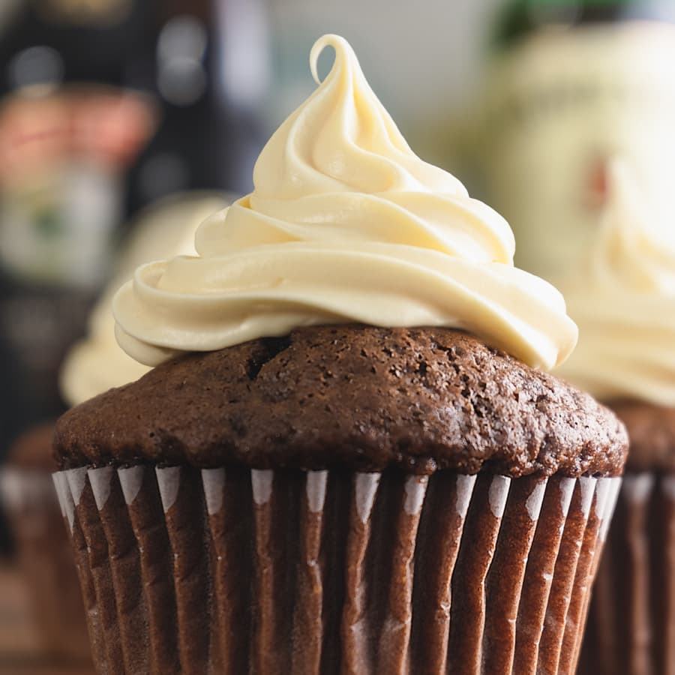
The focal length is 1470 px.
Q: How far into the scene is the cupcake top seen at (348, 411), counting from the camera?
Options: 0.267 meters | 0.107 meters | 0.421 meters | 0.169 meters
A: 0.169 meters
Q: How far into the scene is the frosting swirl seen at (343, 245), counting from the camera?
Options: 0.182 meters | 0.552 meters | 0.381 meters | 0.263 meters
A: 0.182 meters
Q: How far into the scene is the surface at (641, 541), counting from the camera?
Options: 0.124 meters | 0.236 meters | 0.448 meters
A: 0.236 meters
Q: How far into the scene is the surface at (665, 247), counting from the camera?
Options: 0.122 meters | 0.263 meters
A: 0.263 meters
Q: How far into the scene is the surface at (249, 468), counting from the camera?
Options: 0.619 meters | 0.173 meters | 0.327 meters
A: 0.173 meters
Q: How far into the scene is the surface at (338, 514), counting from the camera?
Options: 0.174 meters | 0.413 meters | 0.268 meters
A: 0.174 meters
